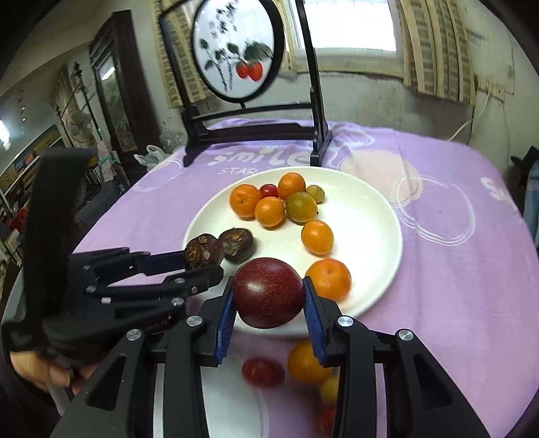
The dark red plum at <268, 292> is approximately 35 mm in width.
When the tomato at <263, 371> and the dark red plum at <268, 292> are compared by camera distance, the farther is the tomato.
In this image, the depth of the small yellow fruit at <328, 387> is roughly 119 mm.
